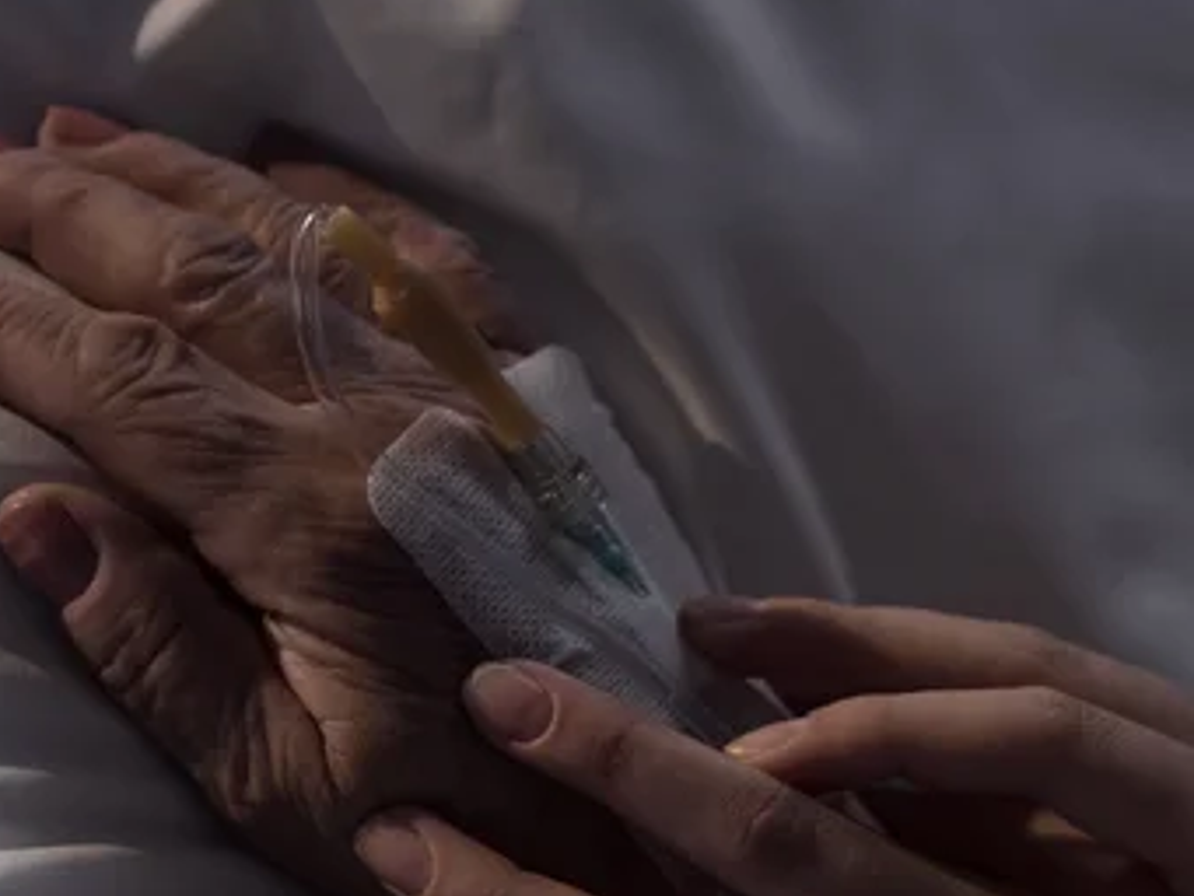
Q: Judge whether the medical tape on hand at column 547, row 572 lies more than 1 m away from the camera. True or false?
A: false
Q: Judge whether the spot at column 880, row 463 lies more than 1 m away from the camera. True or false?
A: false
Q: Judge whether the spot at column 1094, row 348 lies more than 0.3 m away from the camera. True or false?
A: true
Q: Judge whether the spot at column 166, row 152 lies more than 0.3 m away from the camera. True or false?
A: true
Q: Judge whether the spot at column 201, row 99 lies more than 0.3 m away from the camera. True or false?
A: true
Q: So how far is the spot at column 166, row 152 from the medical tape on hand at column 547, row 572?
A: Approximately 0.104 m.
